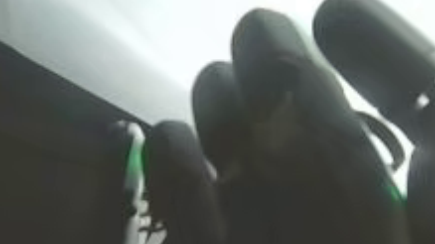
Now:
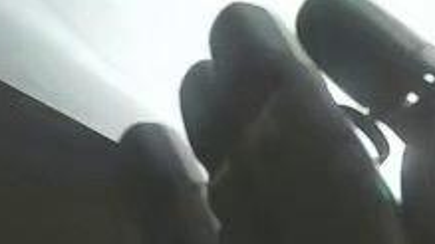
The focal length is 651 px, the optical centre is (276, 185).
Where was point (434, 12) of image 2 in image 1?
out of view
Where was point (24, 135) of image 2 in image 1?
[79, 132]
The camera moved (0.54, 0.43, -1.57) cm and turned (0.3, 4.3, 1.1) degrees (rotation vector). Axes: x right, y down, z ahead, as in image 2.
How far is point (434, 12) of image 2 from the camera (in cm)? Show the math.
Match in image 1: out of view, so can't triangulate
Estimated depth ≈ 49.3 cm
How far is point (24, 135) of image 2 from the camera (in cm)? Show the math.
Match in image 1: (79, 132)
Lens distortion: small
Corrected for the turn = (79, 132) rotated by (-0.3, -4.3, -1.1) degrees = (23, 138)
Shift in y = 138 − 135 = 3 px, too small to triangulate
Estimated depth ≈ 61.0 cm
